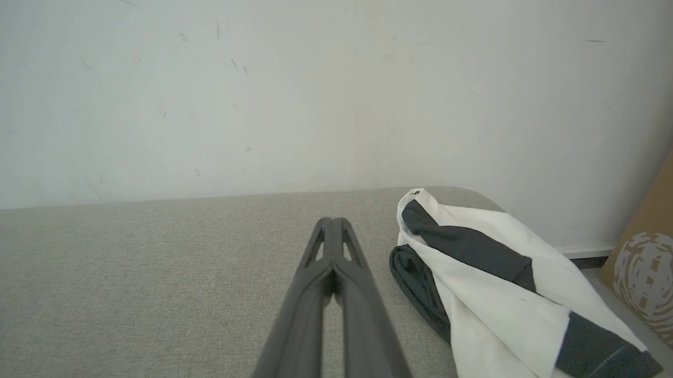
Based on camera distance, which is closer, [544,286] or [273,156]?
[544,286]

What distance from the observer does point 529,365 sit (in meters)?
0.170

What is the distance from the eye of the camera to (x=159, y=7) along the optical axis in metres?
0.437

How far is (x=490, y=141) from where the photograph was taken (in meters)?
0.576

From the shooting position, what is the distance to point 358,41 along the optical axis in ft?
1.555

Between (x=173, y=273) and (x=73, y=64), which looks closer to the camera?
(x=173, y=273)

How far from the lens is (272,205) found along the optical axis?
1.383ft

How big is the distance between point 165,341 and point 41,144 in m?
0.629

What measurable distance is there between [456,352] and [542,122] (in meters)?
0.557

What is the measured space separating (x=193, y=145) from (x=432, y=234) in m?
0.506

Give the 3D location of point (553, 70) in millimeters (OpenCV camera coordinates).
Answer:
(410, -225, 509)

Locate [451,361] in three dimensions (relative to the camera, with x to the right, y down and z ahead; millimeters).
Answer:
(88, 133, 208)

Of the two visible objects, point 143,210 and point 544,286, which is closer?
point 544,286

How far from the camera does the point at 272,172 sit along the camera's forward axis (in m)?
0.595

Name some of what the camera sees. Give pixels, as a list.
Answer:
- brown cardboard box (654, 269)

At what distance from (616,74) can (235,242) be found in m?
0.755

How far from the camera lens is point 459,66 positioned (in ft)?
1.642

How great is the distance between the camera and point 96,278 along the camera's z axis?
281mm
